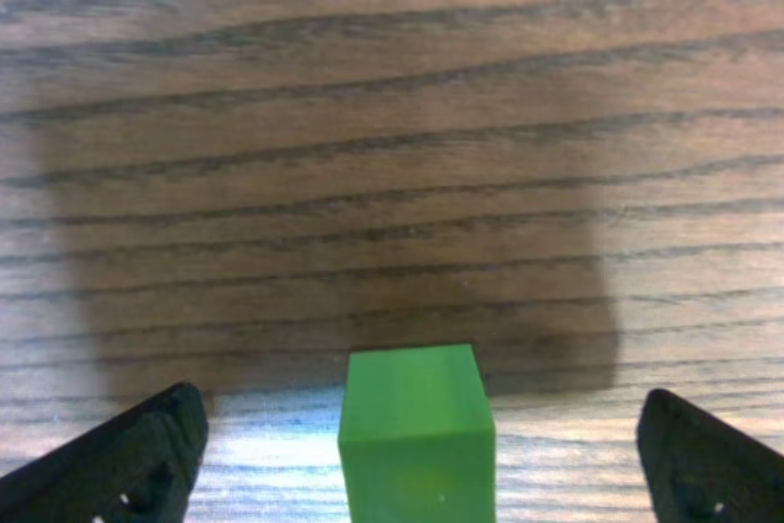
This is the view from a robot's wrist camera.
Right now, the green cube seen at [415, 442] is 2.3 cm from the gripper tips.
